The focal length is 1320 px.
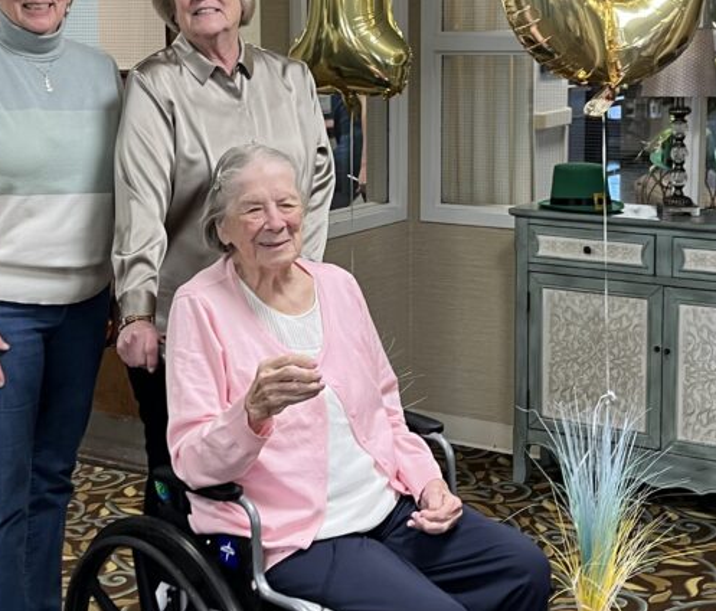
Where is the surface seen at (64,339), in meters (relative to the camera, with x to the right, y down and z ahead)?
(-0.57, 0.06, 2.68)

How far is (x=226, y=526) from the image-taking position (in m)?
2.19

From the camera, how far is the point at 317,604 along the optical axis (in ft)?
6.88

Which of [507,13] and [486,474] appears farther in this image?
[486,474]

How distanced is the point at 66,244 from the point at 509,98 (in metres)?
2.18

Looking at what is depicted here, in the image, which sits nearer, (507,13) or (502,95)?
(507,13)

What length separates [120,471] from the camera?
14.3 ft

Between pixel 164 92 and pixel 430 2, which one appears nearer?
pixel 164 92

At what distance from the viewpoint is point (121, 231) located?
2531mm

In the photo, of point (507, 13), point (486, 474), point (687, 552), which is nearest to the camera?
point (507, 13)

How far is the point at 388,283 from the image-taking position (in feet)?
14.8

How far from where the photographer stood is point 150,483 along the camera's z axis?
2.56 metres

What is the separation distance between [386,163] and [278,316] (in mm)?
2333

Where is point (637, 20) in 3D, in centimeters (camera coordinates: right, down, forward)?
(30, -31, 139)

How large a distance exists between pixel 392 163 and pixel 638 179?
902mm

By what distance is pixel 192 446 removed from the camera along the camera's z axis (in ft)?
7.04

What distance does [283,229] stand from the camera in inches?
87.5

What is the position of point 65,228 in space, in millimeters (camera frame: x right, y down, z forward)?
(-553, -149, 2587)

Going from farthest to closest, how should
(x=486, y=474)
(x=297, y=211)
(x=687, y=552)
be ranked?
(x=486, y=474) → (x=687, y=552) → (x=297, y=211)

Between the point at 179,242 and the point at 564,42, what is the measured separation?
142 cm

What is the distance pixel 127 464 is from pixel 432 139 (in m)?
1.47

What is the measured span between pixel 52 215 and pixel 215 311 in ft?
1.66

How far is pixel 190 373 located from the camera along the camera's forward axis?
222 cm
